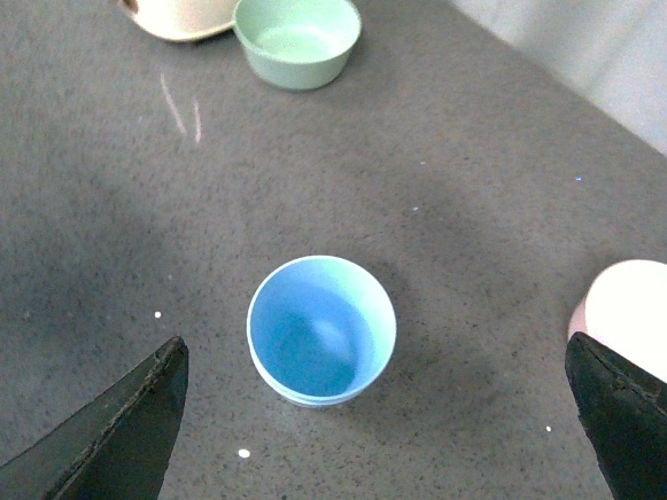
| range to point (637, 290) | 35.5 cm |
| depth reading for point (405, 14) | 53.7 cm |
| camera-to-point (63, 333) distance | 31.6 cm |
